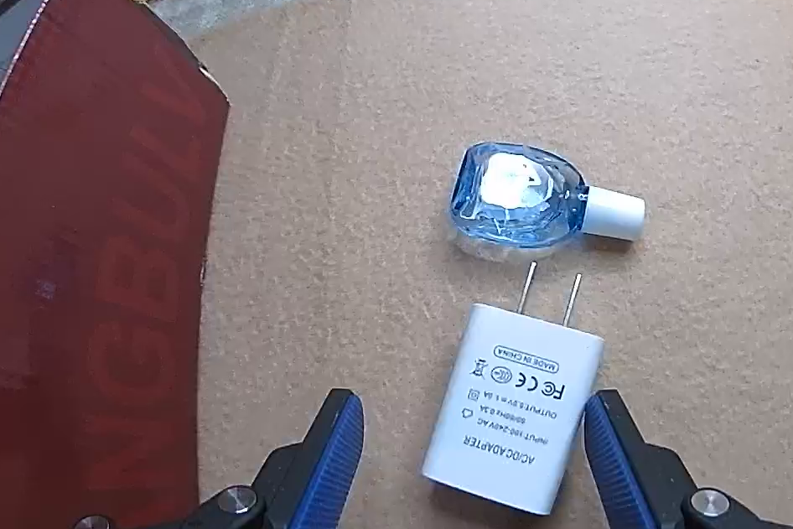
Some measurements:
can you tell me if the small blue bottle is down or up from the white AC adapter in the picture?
Up

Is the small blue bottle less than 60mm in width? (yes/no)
Yes

